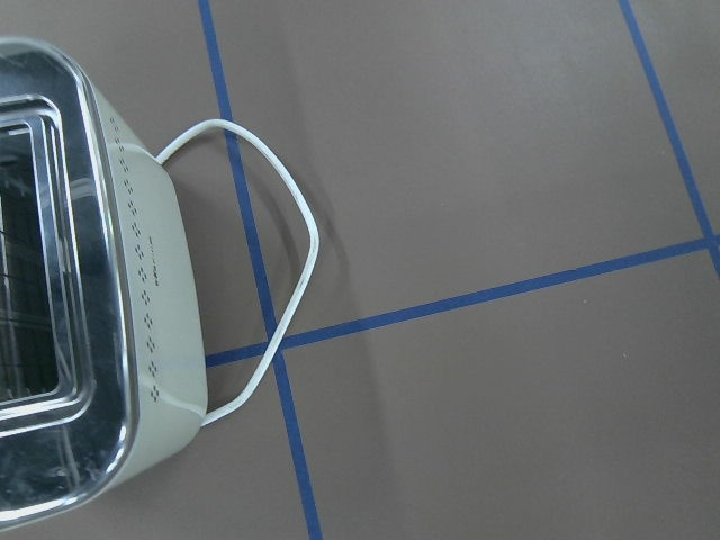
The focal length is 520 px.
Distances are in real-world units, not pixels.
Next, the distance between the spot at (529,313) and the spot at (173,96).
14.7 in
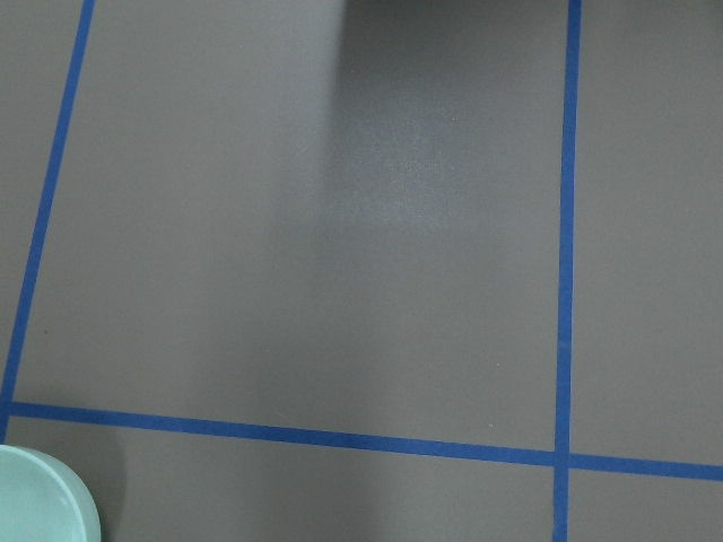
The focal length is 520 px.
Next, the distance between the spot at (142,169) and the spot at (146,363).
5.9 in
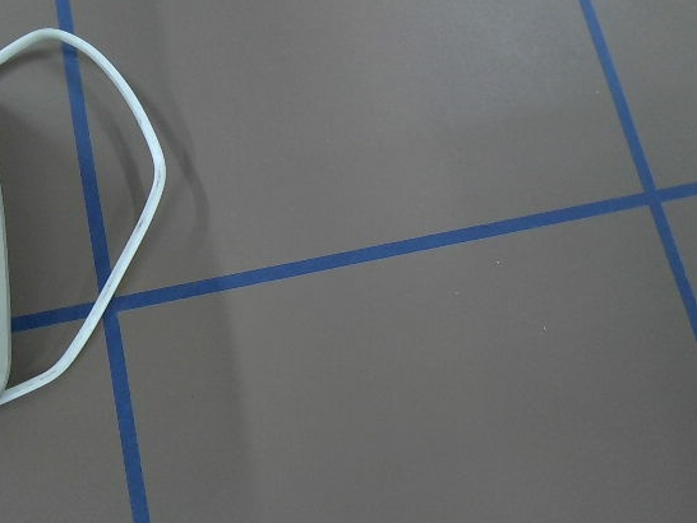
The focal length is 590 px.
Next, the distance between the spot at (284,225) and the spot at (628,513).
12.0 in
